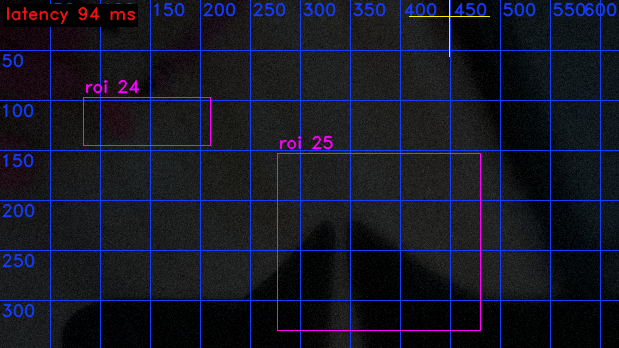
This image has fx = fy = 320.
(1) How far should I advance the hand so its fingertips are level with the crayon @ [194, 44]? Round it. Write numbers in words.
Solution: nine centimetres
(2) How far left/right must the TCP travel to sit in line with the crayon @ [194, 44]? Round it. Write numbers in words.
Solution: left by seven centimetres
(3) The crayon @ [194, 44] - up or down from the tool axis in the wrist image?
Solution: up
